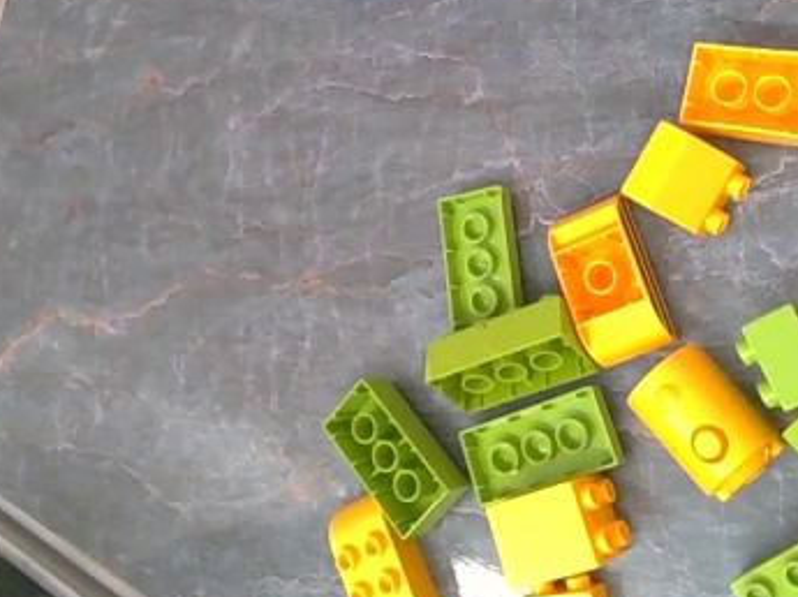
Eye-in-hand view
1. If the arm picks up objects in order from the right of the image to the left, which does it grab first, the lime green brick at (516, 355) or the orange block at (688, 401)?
the orange block
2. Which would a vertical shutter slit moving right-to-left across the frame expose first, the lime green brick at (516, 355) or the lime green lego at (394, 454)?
the lime green brick
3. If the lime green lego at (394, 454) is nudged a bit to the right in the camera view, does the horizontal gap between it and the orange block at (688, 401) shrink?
yes
